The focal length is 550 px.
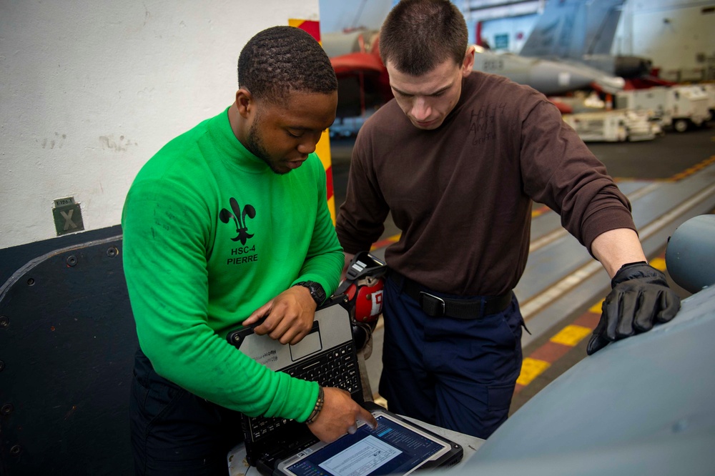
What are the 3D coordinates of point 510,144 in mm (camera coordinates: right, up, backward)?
(465, 285, -1663)

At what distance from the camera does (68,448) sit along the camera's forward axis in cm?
188

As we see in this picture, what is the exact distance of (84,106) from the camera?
5.84ft

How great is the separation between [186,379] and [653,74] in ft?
79.5

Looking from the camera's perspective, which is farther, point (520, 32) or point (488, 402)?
point (520, 32)

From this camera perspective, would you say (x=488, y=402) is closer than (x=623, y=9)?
Yes

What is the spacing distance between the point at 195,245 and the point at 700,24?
2690 centimetres

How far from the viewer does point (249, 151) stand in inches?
48.4

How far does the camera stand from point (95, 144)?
1.83 m

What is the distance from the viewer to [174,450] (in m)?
1.34

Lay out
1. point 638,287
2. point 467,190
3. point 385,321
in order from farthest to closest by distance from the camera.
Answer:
point 385,321 > point 467,190 > point 638,287

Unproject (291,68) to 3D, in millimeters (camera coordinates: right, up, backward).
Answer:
(-137, 352, -1138)

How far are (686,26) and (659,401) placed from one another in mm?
27121

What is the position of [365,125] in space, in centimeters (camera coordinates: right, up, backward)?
(3, 41, -198)

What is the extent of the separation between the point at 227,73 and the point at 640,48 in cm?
2629

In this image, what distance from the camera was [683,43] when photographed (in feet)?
74.4

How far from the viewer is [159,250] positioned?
1.06 meters

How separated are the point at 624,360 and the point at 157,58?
1.79m

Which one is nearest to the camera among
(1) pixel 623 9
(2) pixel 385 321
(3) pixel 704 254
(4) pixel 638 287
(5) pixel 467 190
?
(4) pixel 638 287

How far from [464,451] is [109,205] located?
142 cm

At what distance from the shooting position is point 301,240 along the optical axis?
1388 millimetres

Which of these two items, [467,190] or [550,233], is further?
[550,233]

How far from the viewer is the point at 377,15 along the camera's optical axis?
9.20 m
